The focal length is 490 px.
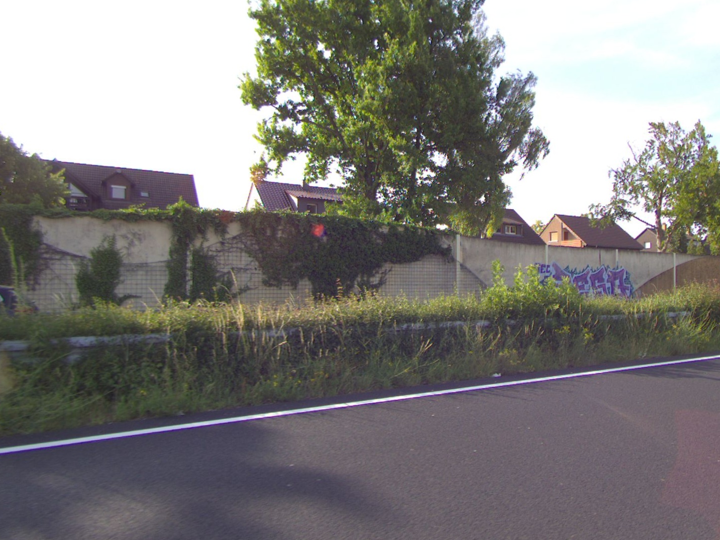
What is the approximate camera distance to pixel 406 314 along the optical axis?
25.2ft

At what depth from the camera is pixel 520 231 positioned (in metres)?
54.0

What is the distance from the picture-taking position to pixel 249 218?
61.2 feet

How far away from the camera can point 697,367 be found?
25.0 feet

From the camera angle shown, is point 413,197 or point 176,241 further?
point 413,197

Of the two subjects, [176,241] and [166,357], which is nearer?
[166,357]

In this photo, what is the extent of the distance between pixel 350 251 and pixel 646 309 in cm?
1233

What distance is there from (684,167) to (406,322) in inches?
1563

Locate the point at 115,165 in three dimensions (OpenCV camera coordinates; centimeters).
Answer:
(-1768, -726, 3691)

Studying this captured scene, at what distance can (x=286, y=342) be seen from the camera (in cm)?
676

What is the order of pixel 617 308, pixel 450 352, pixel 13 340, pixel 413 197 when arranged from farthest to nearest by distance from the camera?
pixel 413 197 > pixel 617 308 > pixel 450 352 > pixel 13 340

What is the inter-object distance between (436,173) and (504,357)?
17979 millimetres

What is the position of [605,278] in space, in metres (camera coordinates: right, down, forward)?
(14.70, 0.50, 28.32)

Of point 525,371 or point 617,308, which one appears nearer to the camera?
point 525,371

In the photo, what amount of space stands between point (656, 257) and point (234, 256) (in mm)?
26755

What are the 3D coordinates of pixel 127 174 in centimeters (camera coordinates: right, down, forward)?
(-1709, -676, 3744)

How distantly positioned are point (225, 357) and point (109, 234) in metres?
12.7

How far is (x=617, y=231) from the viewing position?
6389 centimetres

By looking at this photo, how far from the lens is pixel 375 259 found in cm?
2118

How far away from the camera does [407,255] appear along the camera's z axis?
21911 millimetres

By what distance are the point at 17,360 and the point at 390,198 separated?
2253cm

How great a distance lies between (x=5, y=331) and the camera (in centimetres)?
549

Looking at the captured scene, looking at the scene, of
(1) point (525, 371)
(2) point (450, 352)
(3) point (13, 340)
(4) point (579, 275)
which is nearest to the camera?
(3) point (13, 340)
